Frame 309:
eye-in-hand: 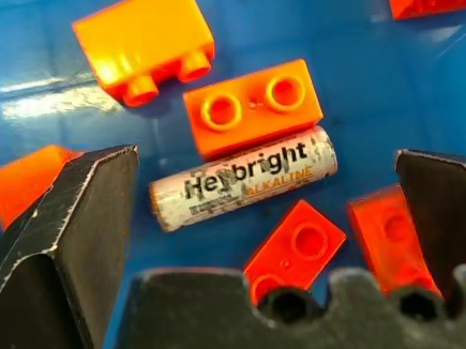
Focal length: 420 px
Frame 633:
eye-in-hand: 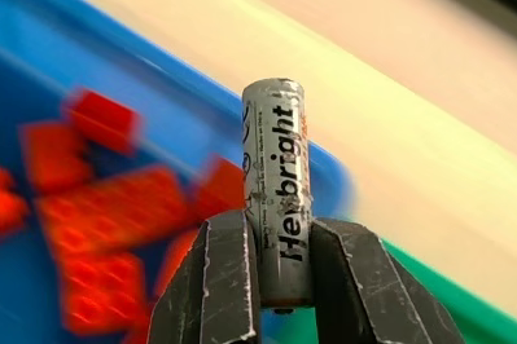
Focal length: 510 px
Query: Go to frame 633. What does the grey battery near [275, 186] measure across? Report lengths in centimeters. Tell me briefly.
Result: Something like 1.4 centimetres.
